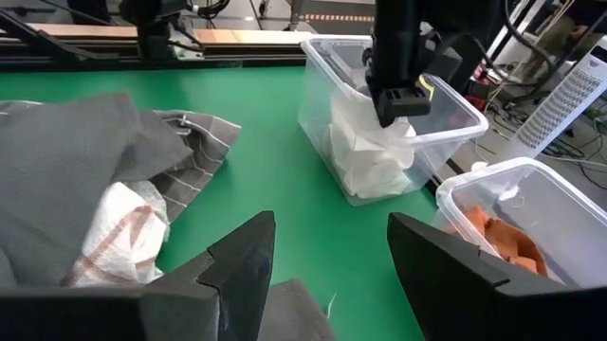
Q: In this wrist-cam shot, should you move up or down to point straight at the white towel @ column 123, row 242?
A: Down
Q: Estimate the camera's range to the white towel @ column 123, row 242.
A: Around 9.3 inches
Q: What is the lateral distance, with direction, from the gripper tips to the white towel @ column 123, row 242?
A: Left: 6.0 inches
